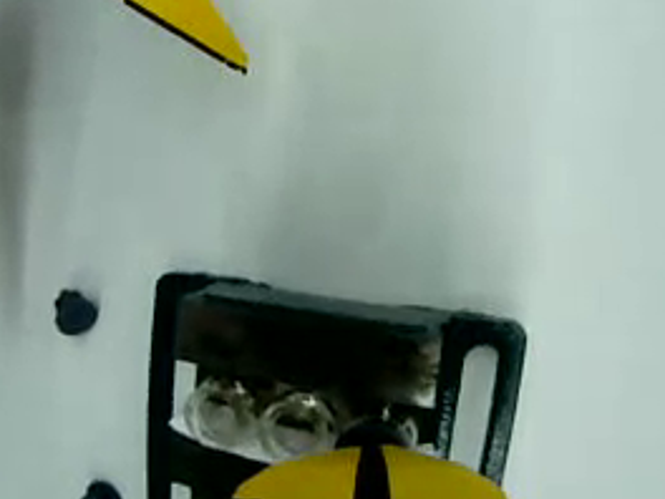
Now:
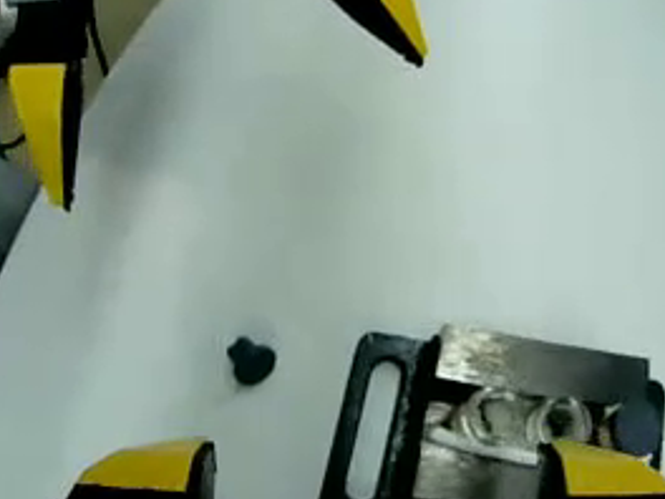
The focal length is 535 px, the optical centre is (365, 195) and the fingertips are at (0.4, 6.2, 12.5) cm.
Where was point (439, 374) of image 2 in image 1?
[179, 355]
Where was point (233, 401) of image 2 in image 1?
[72, 348]
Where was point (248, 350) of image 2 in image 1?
[73, 302]
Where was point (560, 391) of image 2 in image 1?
[310, 384]
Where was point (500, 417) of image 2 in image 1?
[227, 413]
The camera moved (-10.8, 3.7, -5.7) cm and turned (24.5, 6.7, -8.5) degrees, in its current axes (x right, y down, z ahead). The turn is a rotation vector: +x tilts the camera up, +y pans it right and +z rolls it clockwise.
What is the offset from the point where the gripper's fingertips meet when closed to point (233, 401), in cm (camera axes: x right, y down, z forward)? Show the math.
In image 1: (72, 348)
Lens distortion: too large to triangulate
Estimated depth ≈ 20.1 cm
Right of the camera ≈ -5.4 cm
Down from the camera ≈ 8.4 cm
From the fingertips = (right, down, depth) - fingertips = (-5.4, 8.4, 20.1) - (0.4, 6.2, 12.5) = (-5.8, 2.2, 7.6) cm
Would closing now pinch that exact spot? no
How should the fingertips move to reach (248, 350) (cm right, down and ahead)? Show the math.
In image 1: (73, 302)
Lens distortion: too large to triangulate
Estimated depth ≈ 20.1 cm
Right of the camera ≈ -4.6 cm
Down from the camera ≈ 6.1 cm
From the fingertips = (right, down, depth) - fingertips = (-4.6, 6.1, 20.1) - (0.4, 6.2, 12.5) = (-5.0, -0.1, 7.6) cm
Would closing now pinch that exact spot? no
